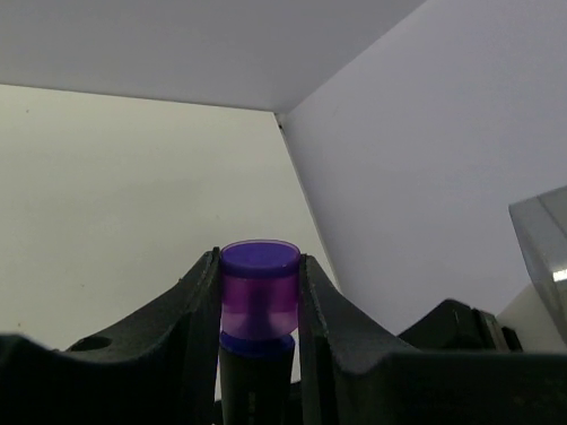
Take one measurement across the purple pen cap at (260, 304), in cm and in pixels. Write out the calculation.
True span ~ 3.3 cm
Edges: (260, 240), (260, 339)
Span in the image = 339 - 240 = 99 px
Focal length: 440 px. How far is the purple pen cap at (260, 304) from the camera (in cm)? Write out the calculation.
Distance = focal length * true span / span in the image = 440 * 3.3 / 99 = 14.7 cm
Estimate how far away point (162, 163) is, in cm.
66.0
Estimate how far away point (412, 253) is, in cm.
74.5
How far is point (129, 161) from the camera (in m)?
0.63
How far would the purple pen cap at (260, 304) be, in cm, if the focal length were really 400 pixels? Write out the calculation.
Distance = focal length * true span / span in the image = 400 * 3.3 / 99 = 13.3 cm
